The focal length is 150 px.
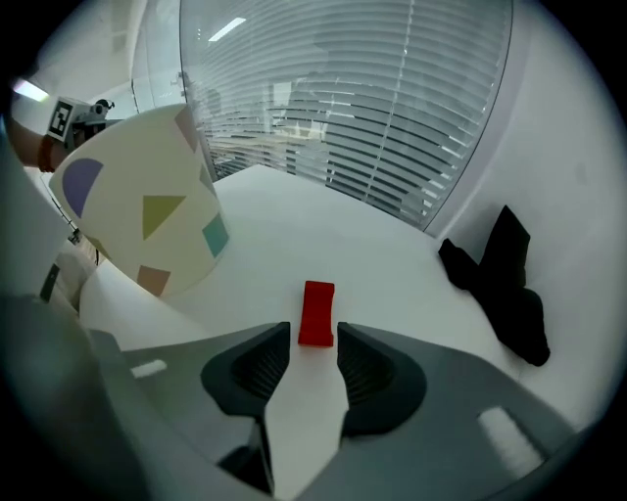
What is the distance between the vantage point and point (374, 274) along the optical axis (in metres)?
0.196

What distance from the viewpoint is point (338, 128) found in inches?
11.00

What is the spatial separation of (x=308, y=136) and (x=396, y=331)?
0.442m

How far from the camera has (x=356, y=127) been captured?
259mm

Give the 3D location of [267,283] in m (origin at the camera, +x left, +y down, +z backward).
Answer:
(0.057, 0.043, -0.175)

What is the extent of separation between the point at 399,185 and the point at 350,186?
0.119 metres

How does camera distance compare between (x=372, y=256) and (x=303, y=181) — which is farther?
(x=303, y=181)

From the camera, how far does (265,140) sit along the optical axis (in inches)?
15.89

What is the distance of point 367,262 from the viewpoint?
8.21 inches

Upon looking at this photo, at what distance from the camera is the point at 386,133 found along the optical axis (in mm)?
234

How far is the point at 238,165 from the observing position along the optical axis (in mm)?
564

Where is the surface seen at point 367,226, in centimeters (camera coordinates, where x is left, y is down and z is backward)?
(-9.9, -4.0, -26.2)

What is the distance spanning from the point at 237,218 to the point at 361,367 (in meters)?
0.273

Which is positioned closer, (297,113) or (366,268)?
(366,268)

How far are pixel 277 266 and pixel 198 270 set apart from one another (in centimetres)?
10.6

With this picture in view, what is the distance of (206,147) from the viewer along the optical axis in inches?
24.22

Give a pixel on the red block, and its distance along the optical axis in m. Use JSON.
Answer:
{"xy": [315, 305], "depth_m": 0.148}

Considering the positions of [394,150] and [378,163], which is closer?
[394,150]
